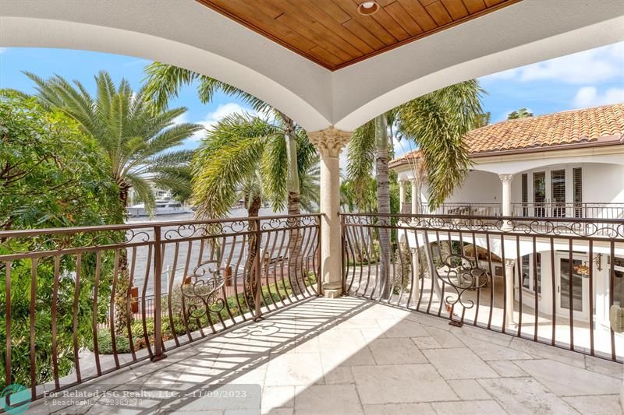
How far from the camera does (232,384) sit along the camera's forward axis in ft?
6.70

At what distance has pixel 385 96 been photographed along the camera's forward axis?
3373mm

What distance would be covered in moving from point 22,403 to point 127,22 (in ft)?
8.26

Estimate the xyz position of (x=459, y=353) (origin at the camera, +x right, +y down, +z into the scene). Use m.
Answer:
(1.15, 1.14, 2.38)

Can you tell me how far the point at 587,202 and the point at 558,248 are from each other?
5.56 ft

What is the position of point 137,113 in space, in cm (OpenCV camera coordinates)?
(-427, -231, 753)

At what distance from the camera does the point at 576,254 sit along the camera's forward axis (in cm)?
906

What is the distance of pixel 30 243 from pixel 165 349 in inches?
75.0

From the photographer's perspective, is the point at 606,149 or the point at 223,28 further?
the point at 606,149

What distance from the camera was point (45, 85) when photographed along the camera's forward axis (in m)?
6.94

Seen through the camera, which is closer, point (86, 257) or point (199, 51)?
point (199, 51)

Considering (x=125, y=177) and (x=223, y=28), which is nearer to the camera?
(x=223, y=28)

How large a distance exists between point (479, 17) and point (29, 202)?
192 inches

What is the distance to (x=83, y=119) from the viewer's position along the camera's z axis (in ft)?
22.8

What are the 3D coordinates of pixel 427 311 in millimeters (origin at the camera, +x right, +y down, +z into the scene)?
(1212, 1093, 3240)

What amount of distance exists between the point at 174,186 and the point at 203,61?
6.65 metres

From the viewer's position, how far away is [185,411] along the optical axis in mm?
1762

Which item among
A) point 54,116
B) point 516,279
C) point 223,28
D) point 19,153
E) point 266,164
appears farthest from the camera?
point 516,279

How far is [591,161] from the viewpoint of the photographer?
26.7ft

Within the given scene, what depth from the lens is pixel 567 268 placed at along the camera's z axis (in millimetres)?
9656

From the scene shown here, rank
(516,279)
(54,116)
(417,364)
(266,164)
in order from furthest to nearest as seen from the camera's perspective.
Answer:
(516,279), (266,164), (54,116), (417,364)

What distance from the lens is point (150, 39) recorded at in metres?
2.37

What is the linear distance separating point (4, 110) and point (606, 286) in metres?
12.9
